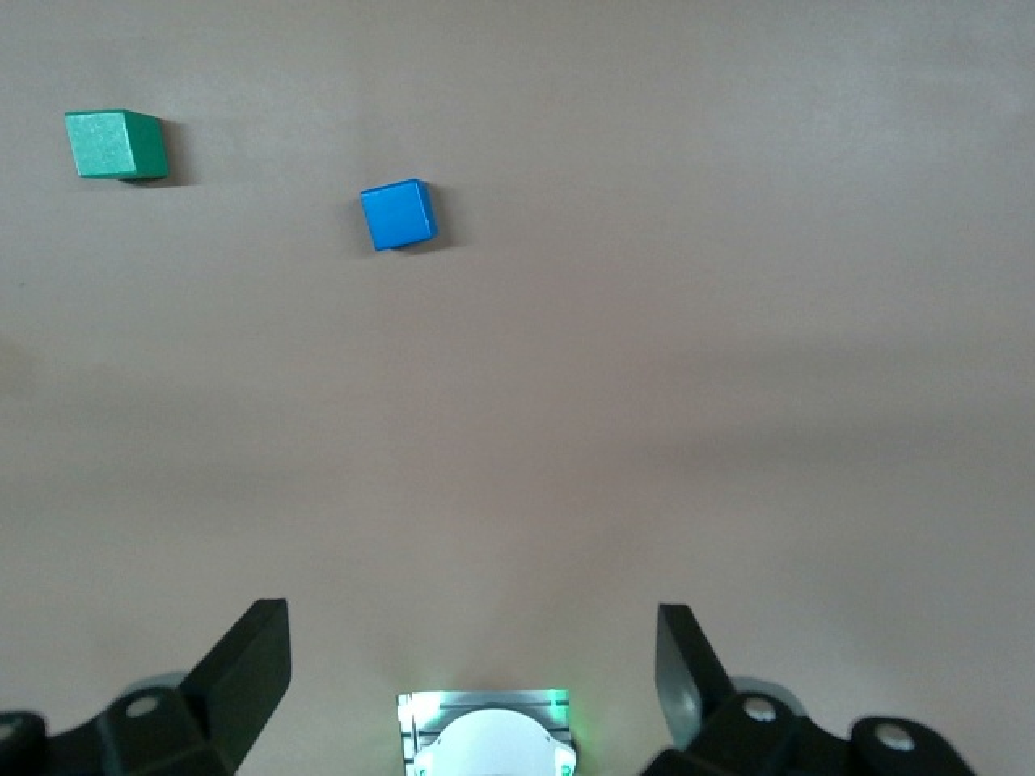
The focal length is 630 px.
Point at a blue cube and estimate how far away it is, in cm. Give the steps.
Pixel: (400, 217)
Edges: (368, 222), (431, 206)
Apparent size = sqrt((431 - 368)^2 + (222 - 206)^2) = 65 px
Actual size ≈ 5.4 cm
Depth = focal length * actual size / apparent size = 630 * 5.4 / 65 = 52.3 cm
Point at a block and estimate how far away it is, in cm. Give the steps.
Pixel: (117, 144)
Edges: (116, 110), (116, 178)
Apparent size = 178 - 110 = 68 px
Actual size ≈ 5.2 cm
Depth = focal length * actual size / apparent size = 630 * 5.2 / 68 = 48.2 cm
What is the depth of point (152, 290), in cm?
58.4
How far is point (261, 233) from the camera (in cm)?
56.9
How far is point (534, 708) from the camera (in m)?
0.727
